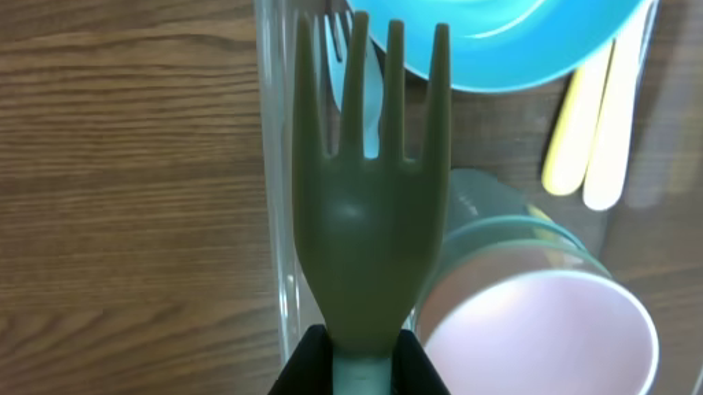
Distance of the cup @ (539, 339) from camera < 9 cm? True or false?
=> false
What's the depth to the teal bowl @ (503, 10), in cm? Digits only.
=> 19.7
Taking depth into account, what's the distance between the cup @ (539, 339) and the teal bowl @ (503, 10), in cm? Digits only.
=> 14.2
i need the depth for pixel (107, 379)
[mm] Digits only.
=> 310
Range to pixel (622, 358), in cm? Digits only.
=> 14.5
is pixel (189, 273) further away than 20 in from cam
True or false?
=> false
